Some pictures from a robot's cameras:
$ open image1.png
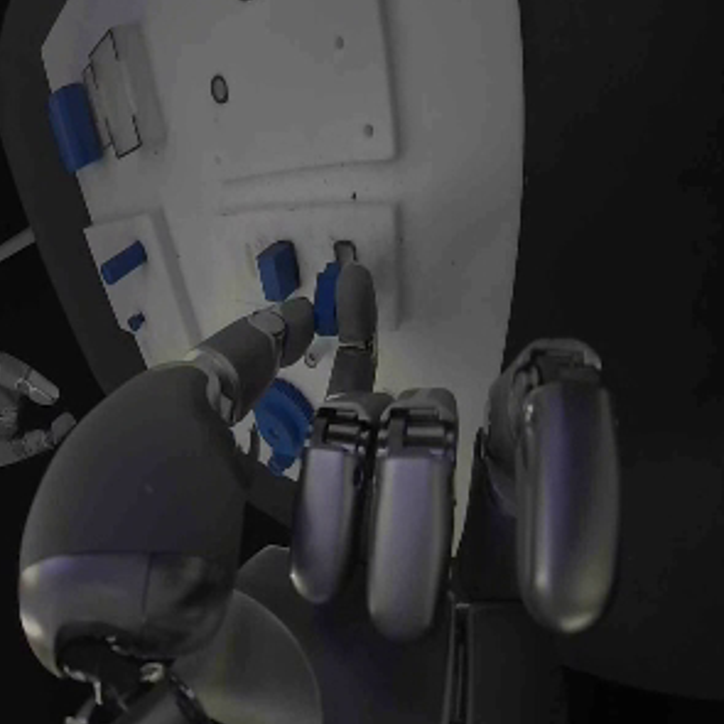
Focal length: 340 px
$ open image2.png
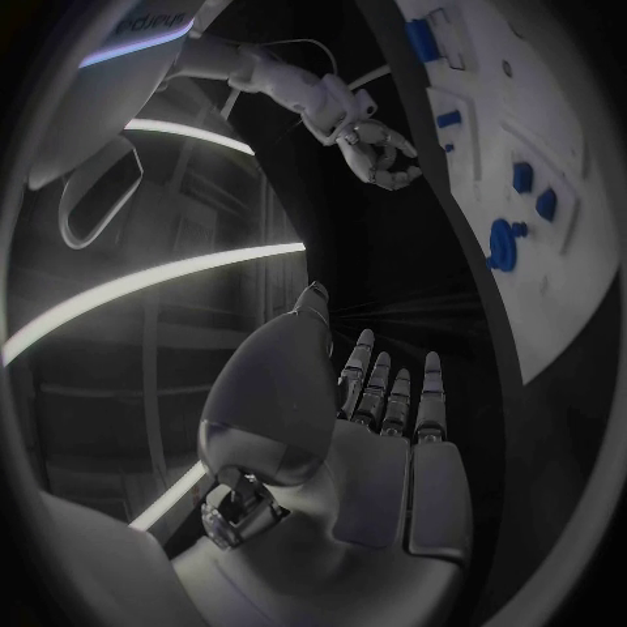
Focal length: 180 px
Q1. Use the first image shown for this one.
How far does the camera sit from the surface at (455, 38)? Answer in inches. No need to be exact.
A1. 4 in

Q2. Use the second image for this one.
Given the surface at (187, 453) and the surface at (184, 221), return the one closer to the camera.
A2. the surface at (187, 453)

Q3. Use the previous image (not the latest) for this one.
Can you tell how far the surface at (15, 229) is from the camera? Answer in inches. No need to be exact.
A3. 30 in

